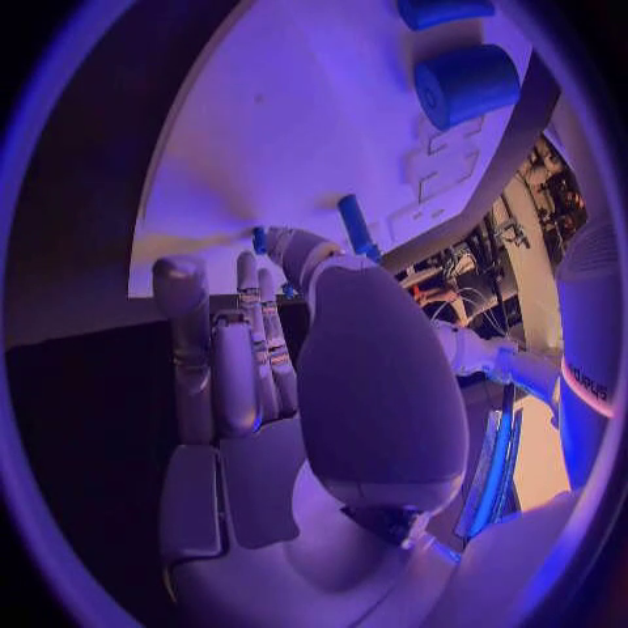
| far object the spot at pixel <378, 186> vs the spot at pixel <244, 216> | the spot at pixel <378, 186> |
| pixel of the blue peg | <356, 224> |
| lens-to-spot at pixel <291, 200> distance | 11 cm |
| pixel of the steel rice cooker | not in view |
